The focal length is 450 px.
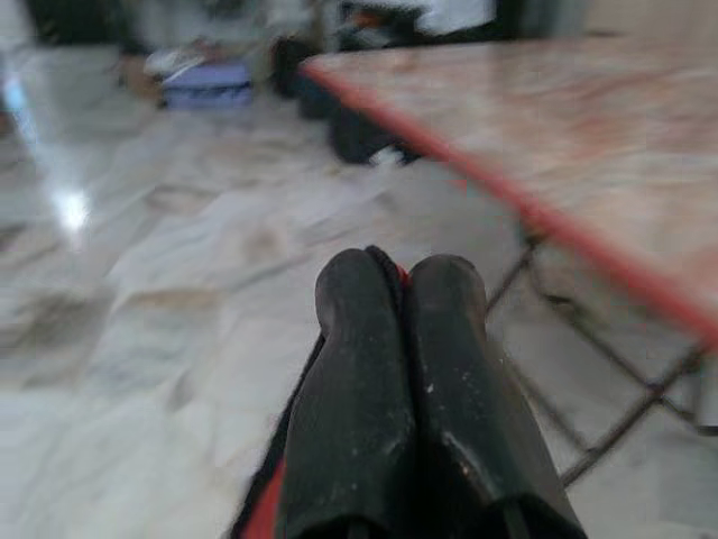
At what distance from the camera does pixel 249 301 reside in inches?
43.98

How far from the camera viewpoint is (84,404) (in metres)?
0.879

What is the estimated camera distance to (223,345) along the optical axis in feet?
3.275

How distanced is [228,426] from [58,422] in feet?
1.081

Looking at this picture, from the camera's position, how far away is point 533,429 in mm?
68

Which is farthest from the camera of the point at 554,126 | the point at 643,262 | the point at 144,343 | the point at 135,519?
the point at 144,343

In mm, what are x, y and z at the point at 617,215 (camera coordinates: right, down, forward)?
(170, -36, 298)

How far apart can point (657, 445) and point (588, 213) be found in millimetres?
784

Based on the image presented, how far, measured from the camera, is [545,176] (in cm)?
34.5

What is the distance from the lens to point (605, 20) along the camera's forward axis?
101.8cm

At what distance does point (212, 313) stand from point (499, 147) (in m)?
0.864

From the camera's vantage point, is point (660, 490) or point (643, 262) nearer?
point (643, 262)

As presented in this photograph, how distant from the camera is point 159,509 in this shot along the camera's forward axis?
2.481 feet

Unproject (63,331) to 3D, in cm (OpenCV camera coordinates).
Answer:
(-68.9, 14.4, 102.1)

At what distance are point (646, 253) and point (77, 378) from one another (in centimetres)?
103.2

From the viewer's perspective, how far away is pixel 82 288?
1.146 meters

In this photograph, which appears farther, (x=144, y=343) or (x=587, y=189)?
(x=144, y=343)

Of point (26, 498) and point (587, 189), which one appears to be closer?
point (587, 189)

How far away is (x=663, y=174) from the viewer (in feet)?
1.153

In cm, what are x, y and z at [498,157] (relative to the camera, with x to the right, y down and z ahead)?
(11.3, -9.2, 37.3)

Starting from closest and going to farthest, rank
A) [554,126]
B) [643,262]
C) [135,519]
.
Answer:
[643,262]
[554,126]
[135,519]

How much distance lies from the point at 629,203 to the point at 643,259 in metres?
0.070

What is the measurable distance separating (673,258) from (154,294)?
112.5cm
